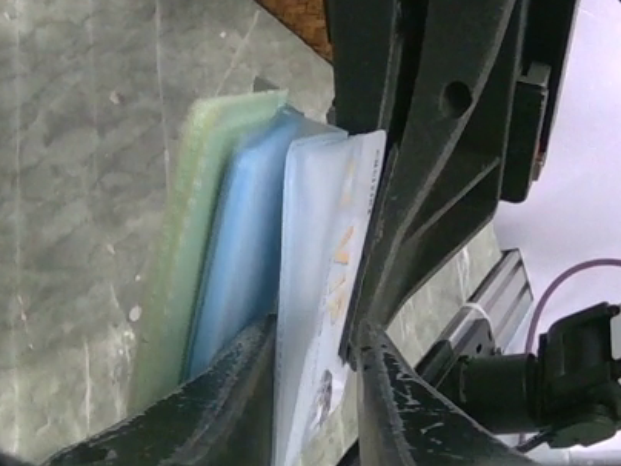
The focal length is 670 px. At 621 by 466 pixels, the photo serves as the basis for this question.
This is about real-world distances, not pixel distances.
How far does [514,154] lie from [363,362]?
124mm

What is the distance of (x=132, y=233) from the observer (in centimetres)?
29.0

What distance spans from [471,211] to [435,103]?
2.17 inches

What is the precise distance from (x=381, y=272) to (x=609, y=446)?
729mm

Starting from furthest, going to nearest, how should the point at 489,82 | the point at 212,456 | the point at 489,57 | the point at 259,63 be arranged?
1. the point at 259,63
2. the point at 489,82
3. the point at 489,57
4. the point at 212,456

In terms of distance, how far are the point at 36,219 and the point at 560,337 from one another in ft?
1.234

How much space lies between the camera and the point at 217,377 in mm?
105

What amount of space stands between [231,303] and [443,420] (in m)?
0.050

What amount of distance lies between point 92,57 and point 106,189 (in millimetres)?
59

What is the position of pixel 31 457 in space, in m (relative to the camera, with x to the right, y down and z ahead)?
(-0.096, 0.077, 0.230)

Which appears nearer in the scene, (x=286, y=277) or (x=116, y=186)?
(x=286, y=277)

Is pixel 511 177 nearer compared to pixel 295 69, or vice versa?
pixel 511 177

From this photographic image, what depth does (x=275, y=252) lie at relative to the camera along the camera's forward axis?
13.7 cm

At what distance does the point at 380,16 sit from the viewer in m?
0.173

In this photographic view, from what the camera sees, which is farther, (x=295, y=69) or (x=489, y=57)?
(x=295, y=69)

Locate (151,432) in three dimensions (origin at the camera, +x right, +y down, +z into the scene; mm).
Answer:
(-20, 25, 84)

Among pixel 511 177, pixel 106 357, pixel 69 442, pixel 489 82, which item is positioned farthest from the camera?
pixel 106 357

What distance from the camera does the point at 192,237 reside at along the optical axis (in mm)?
117

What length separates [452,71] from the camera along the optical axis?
17.1 cm

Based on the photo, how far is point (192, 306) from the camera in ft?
0.394

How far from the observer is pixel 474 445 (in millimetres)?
78

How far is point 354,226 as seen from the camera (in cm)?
17.4

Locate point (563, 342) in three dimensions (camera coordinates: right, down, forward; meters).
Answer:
(0.186, 0.080, 0.477)
